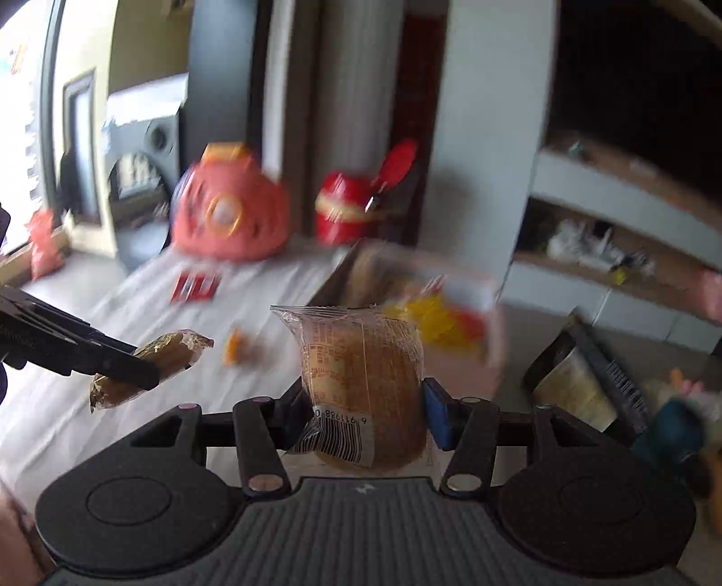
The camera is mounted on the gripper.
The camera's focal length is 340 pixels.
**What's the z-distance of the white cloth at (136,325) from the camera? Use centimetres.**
35.7 centimetres.

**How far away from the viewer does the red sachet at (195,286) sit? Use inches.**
17.3 inches.

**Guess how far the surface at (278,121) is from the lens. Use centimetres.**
100.8 centimetres.

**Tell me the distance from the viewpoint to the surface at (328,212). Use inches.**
43.6 inches.

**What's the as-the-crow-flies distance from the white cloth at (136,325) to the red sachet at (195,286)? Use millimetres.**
109 millimetres.

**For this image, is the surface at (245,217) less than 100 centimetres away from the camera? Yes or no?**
Yes.

